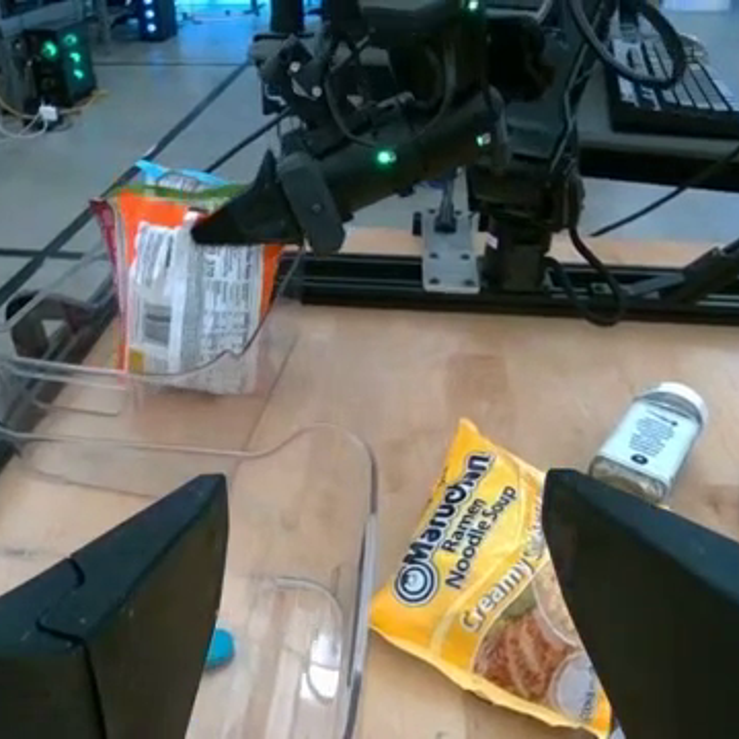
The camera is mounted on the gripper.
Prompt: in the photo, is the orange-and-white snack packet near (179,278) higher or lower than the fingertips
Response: higher

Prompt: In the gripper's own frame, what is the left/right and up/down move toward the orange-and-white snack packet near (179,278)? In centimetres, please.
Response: left by 10.6 centimetres; down by 3.6 centimetres

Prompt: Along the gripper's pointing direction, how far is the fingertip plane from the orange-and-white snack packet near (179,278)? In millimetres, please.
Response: 347 millimetres

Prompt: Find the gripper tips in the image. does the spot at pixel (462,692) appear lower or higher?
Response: lower

